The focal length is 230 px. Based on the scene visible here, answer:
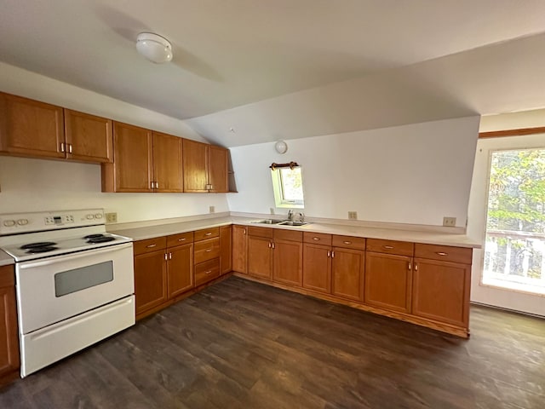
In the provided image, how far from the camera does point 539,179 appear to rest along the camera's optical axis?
2.63 meters

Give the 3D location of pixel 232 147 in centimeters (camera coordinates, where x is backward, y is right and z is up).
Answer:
(-407, -72, 101)

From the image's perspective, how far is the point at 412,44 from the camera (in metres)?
1.66

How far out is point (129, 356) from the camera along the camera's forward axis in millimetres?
1975

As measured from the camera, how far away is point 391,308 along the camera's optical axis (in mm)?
2592

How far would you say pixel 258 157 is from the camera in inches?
152

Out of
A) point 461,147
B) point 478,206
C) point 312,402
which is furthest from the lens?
point 478,206

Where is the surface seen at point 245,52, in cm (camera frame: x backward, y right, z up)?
(-181, -21, 120)

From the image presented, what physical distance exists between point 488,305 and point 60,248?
4740 mm

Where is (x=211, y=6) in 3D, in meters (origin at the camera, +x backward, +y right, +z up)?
(-1.35, -0.36, 1.17)

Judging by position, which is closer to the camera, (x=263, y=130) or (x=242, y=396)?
(x=242, y=396)

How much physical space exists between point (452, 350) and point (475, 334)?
1.67 feet

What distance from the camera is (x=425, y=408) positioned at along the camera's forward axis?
1.50 metres

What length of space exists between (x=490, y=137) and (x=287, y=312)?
3.31 meters

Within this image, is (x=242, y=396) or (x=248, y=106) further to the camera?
(x=248, y=106)

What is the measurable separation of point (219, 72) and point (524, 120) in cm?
348

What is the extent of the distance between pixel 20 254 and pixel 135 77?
1.80m

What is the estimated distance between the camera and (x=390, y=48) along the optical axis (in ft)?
5.65

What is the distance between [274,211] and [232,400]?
281cm

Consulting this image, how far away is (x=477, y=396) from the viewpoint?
159 cm

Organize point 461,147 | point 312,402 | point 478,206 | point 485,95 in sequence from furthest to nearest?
point 478,206, point 461,147, point 485,95, point 312,402

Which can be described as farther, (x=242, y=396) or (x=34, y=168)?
(x=34, y=168)

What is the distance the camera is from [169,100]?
2816 millimetres
